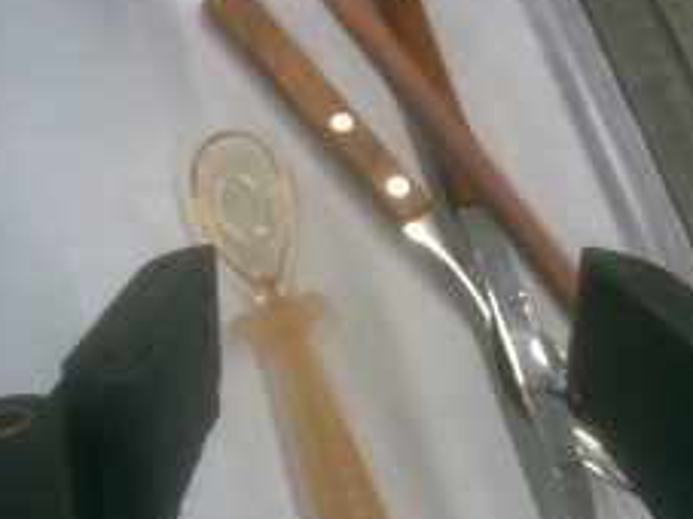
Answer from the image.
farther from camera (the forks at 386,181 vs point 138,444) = the forks at 386,181
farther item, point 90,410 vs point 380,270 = point 380,270
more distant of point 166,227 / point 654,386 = point 166,227
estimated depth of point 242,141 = 8 in
